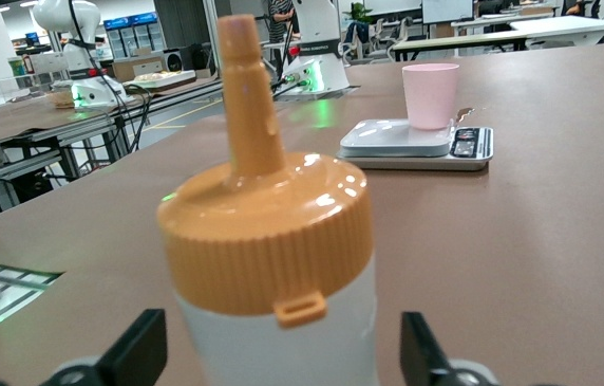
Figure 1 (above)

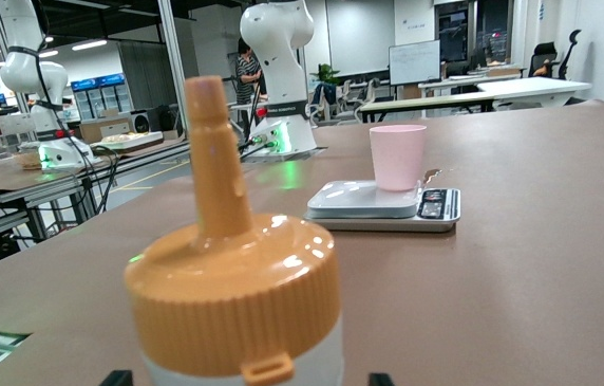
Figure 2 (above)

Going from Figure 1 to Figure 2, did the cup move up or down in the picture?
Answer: down
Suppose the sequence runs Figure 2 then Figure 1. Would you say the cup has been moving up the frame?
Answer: yes
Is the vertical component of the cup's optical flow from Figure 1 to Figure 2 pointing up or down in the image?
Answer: down
